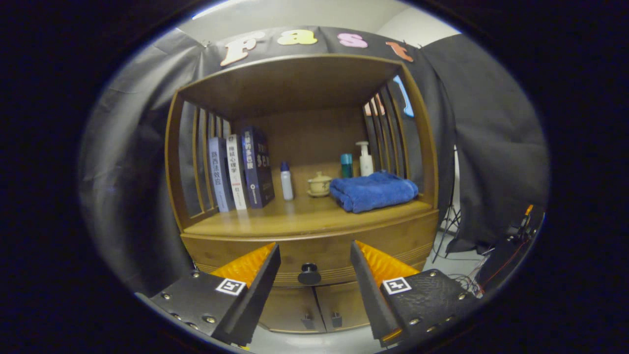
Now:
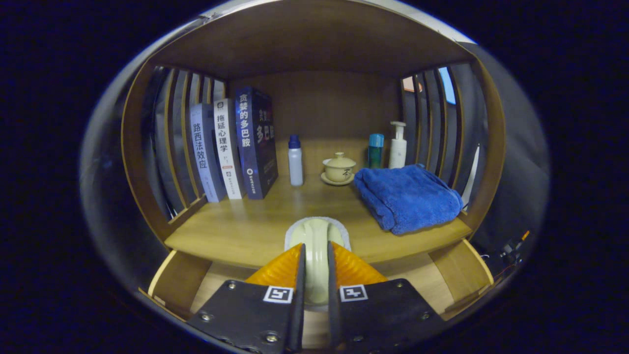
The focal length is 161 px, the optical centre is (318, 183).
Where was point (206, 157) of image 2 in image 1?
[220, 176]
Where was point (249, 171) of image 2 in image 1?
[252, 186]
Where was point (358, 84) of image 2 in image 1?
[329, 119]
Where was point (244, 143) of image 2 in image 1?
[249, 166]
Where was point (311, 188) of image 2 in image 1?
[301, 203]
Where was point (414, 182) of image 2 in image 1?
[374, 181]
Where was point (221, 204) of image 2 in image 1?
[230, 213]
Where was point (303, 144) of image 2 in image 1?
[292, 169]
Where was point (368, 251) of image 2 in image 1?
[332, 223]
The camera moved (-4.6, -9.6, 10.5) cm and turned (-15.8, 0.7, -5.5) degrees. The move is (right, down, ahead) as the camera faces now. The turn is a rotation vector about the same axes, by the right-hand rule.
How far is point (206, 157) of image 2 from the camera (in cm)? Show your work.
Match in image 1: (220, 176)
Lens distortion: too large to triangulate
Estimated depth ≈ 26.6 cm
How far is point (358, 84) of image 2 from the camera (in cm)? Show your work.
Match in image 1: (329, 119)
Lens distortion: too large to triangulate
Estimated depth ≈ 37.2 cm
